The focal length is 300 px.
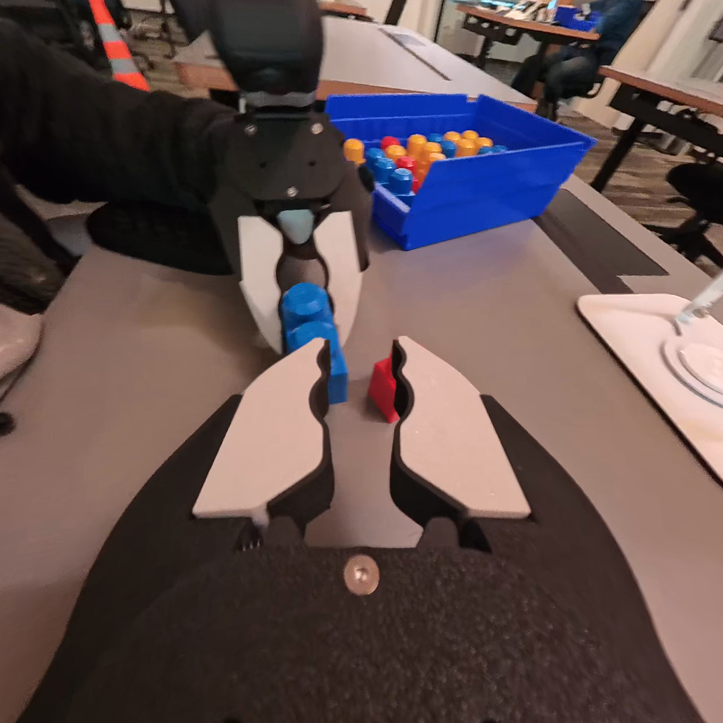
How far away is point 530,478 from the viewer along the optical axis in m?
0.069

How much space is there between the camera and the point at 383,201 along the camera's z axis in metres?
0.340

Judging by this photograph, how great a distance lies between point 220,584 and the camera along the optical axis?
1.90 inches

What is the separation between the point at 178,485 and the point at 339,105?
483 mm

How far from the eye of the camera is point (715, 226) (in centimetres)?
229.5

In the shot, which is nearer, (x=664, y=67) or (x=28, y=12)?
(x=28, y=12)

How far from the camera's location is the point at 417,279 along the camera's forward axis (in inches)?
13.21

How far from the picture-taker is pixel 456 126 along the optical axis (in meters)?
0.499

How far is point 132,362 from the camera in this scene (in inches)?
9.04

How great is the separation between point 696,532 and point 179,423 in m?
0.351

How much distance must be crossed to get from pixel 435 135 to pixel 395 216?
231 mm

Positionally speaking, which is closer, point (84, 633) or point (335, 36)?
point (84, 633)

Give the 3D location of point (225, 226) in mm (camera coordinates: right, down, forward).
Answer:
(-87, -86, 193)

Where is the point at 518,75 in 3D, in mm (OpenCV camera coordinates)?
(1430, -2604, 2766)

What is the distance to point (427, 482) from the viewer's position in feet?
0.222

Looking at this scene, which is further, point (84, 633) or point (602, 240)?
point (602, 240)

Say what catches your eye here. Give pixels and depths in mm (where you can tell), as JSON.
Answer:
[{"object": "blue block", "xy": [309, 321]}, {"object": "red block", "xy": [381, 385], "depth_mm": 213}, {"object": "blue bin", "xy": [489, 203], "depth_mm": 375}]

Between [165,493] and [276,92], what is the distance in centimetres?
18.3
